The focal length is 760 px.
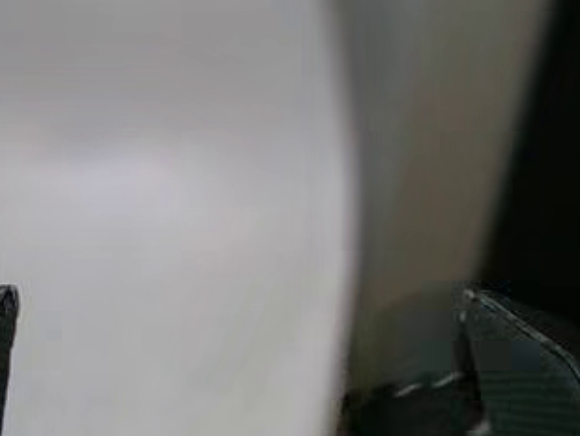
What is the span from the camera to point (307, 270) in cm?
52.5

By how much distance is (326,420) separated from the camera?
0.455m

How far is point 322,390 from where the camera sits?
46.4 centimetres

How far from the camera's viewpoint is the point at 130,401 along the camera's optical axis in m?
0.498

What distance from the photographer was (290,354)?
1.601ft

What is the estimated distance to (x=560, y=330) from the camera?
0.102 meters

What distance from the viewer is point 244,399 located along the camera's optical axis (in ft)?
1.567

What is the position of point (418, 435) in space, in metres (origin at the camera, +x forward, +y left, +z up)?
(0.872, -0.140, -0.241)

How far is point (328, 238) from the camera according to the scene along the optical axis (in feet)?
1.748

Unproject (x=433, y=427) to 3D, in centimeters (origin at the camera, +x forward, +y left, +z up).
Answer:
(87.8, -15.7, -23.4)

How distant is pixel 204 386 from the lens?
493 mm

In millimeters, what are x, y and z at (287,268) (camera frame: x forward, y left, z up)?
(533, 3, -35)
